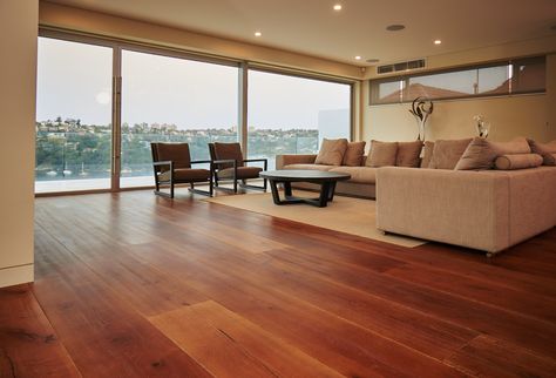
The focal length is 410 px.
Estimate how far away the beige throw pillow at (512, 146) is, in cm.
347.2
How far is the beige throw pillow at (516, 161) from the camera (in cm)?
326.7
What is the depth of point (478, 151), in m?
3.191
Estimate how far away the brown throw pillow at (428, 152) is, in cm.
567.2
